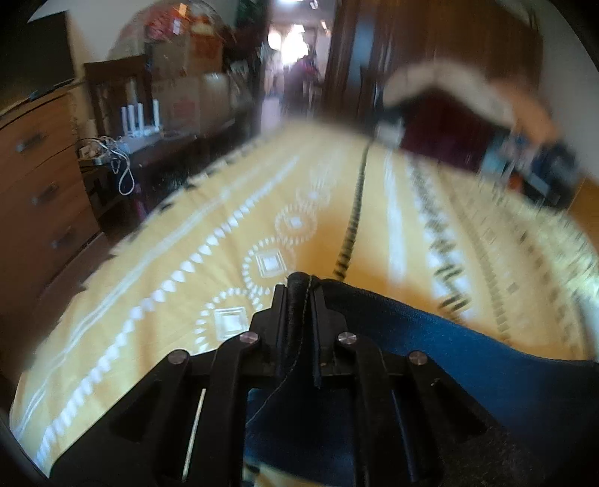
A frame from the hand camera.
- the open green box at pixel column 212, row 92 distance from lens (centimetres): Not in the image
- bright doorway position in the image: column 295, row 49
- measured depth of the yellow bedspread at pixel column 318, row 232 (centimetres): 38.9
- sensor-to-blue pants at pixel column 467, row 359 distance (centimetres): 15.0
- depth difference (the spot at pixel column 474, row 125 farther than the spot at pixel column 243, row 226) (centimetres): 68.9
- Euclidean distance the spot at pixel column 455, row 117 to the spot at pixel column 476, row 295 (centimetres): 137.0
